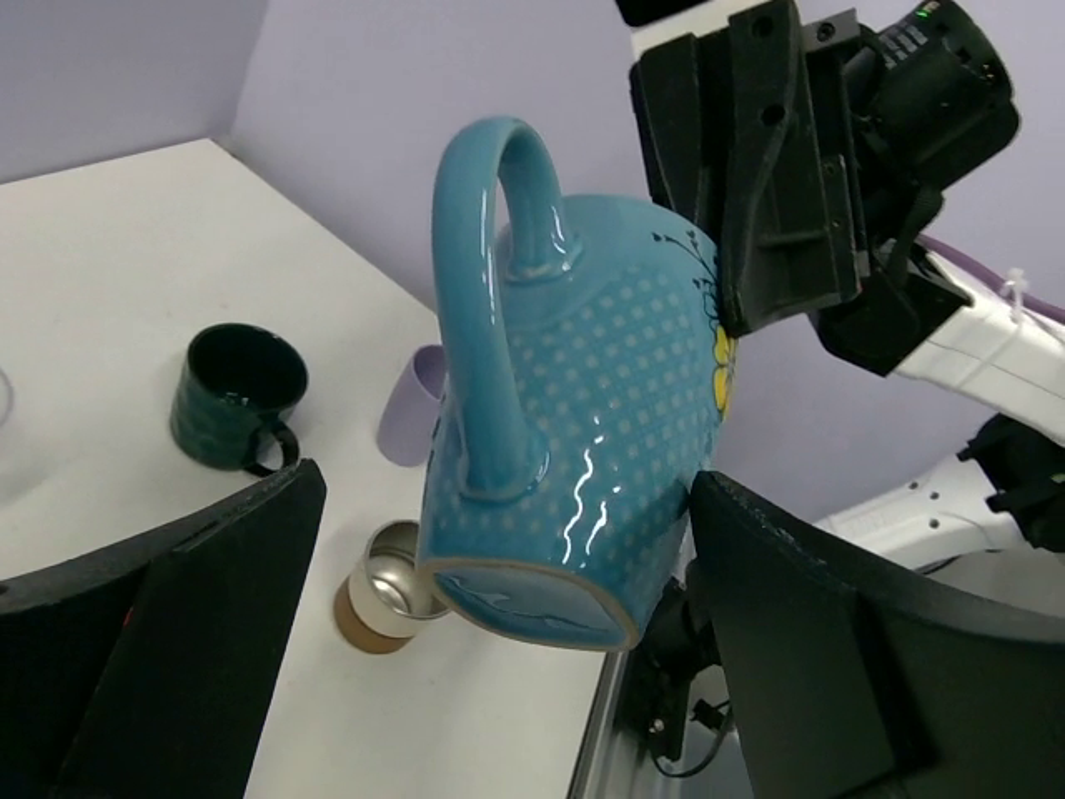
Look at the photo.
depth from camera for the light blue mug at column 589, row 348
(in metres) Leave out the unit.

0.146

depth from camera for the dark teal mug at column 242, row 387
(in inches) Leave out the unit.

21.5

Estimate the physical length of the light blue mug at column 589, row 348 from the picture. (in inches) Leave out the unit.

4.5

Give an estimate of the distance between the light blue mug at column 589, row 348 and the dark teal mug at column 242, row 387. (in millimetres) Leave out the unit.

474

